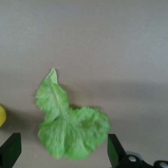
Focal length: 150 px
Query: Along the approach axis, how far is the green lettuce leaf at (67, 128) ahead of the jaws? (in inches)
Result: 3.6
